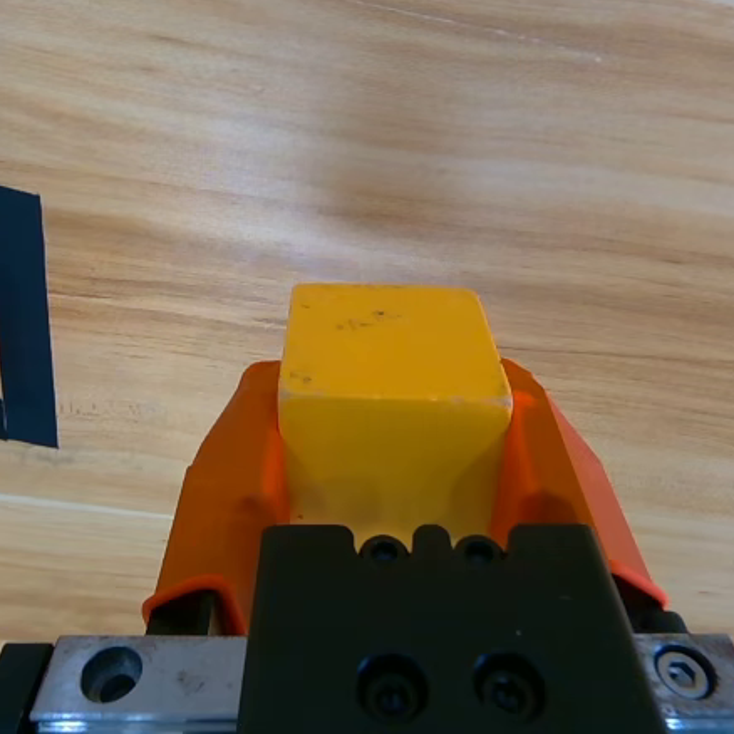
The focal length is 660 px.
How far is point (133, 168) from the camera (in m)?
0.209
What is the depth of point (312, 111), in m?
0.200
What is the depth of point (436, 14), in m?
0.187
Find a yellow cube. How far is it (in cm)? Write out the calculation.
Location: (396, 403)
Endpoints: (280, 414), (510, 414)
Size in the image = 510 - 280 = 230 px
Physical size ~ 3.9 cm
Depth = focal length * physical size / size in the image = 660 * 3.9 / 230 = 11.2 cm
